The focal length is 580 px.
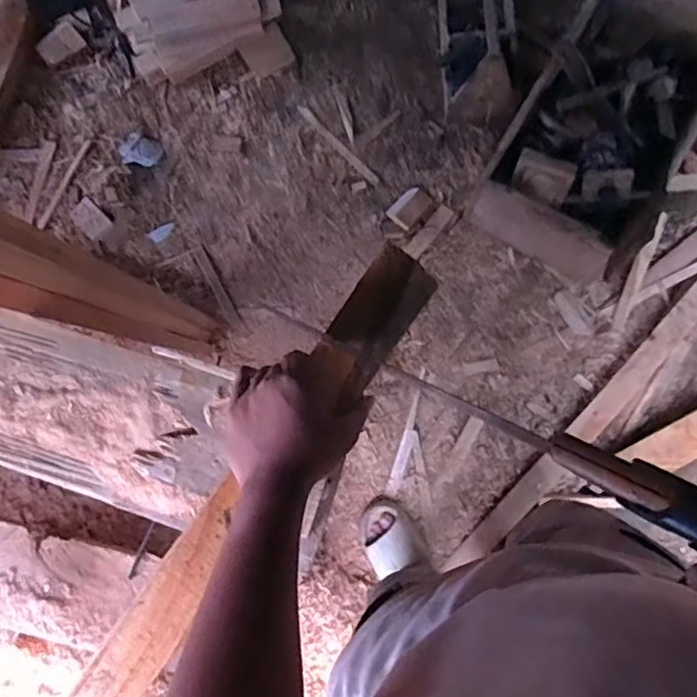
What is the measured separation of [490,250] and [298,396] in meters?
0.973

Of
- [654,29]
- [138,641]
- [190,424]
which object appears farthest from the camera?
[654,29]

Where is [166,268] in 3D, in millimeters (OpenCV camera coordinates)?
(-428, -189, 1369)

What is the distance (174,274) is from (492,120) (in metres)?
0.835

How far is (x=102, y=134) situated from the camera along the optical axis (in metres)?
1.403

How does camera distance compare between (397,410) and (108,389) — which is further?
(397,410)

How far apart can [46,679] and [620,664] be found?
2.732 feet

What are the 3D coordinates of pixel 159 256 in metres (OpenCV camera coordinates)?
(-0.446, -0.216, 1.374)

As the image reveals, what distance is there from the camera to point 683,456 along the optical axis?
121.2 cm

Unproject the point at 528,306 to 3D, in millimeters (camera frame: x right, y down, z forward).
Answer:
(414, -96, 1345)

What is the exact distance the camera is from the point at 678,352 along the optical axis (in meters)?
1.267

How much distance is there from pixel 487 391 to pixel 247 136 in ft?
2.764

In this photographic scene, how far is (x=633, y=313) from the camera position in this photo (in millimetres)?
1330

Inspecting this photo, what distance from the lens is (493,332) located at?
1.340 meters

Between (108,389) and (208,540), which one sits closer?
(208,540)

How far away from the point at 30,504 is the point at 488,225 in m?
1.034

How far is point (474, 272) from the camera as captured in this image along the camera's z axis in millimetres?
1358

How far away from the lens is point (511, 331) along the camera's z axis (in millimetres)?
1335

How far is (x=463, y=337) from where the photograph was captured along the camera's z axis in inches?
52.85

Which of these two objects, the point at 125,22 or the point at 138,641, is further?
the point at 125,22

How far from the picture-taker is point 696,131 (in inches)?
51.69

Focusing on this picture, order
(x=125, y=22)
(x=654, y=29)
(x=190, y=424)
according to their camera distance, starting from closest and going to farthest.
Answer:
(x=190, y=424), (x=654, y=29), (x=125, y=22)

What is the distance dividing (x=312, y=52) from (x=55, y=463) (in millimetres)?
1234
